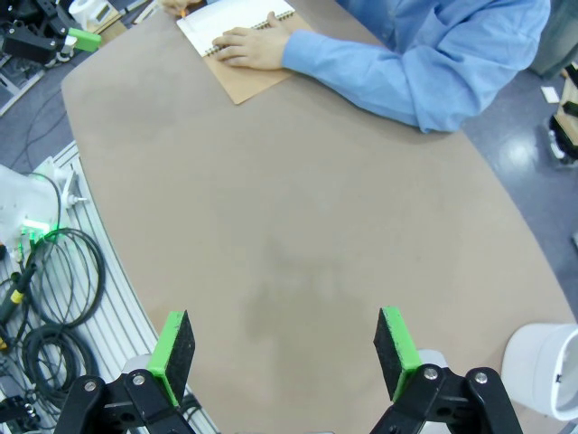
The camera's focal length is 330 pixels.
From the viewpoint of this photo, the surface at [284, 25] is 0.557 metres away.
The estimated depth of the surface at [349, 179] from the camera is 0.487 metres.
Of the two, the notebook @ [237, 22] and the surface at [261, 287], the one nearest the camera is the surface at [261, 287].
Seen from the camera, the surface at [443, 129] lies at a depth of 0.470 metres.
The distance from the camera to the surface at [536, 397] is 0.308 metres.
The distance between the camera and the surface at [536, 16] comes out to 0.314 metres.
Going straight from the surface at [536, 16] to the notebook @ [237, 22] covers 0.545 metres.
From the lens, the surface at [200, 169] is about 0.504 metres away.
